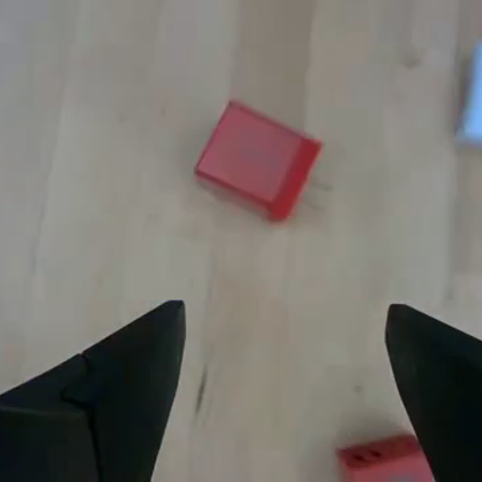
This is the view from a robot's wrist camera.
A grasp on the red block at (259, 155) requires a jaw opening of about 6cm.
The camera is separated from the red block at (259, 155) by 23cm.
